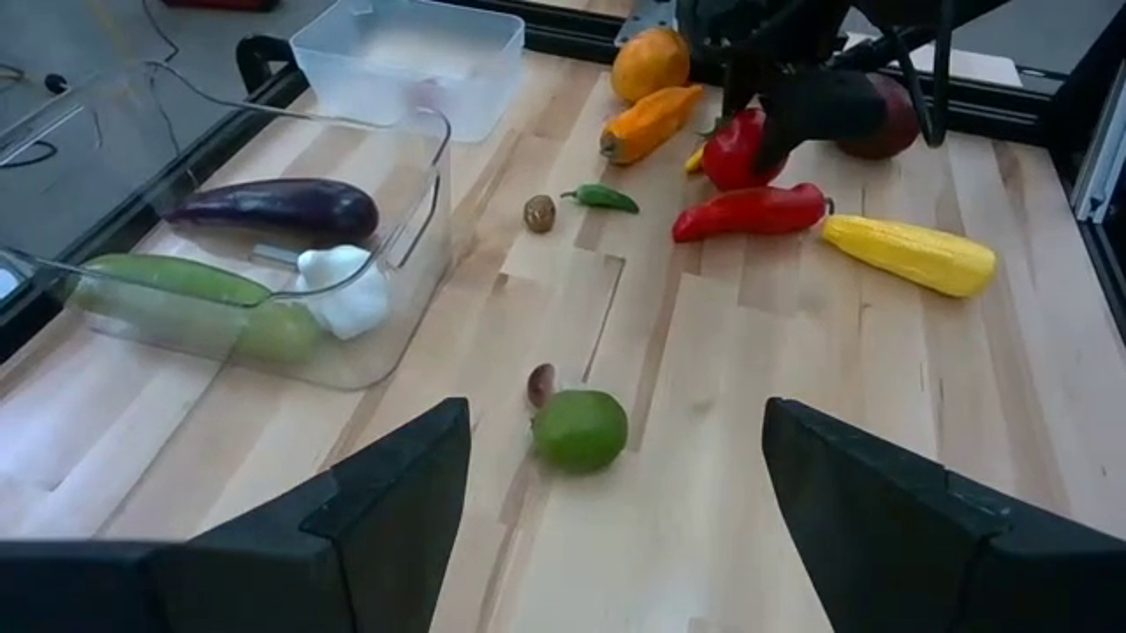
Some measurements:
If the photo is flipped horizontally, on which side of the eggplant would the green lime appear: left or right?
left

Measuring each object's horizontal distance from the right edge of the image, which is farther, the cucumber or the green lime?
the cucumber

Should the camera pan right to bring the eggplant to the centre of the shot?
no

